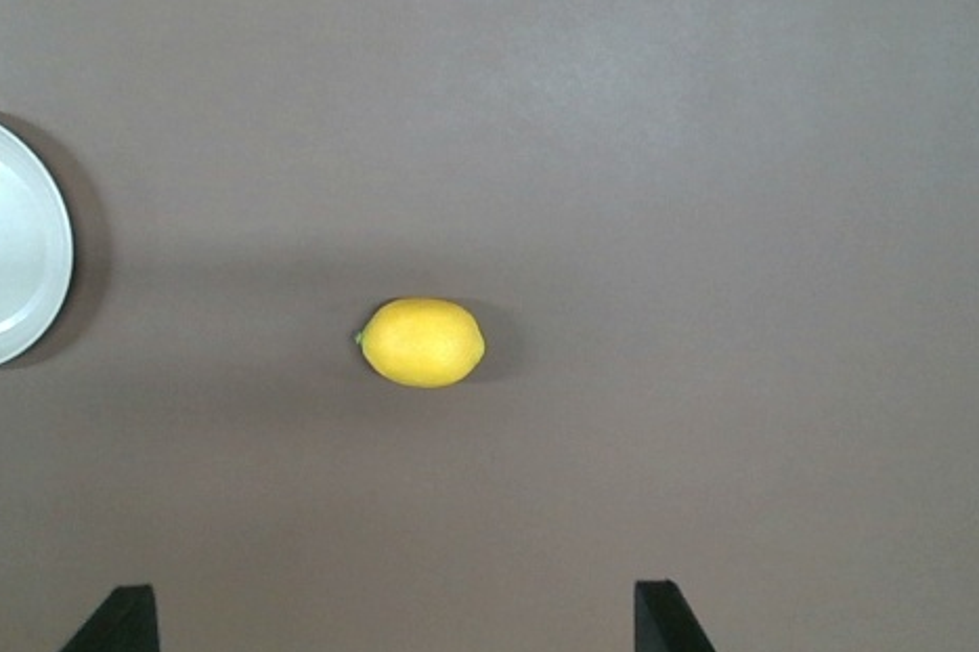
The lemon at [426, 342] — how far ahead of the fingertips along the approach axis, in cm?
The approach-axis offset between the TCP and the lemon at [426, 342] is 39.4 cm.

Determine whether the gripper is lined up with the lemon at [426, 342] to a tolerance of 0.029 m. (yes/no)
yes

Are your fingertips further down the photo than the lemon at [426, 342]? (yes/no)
Yes.

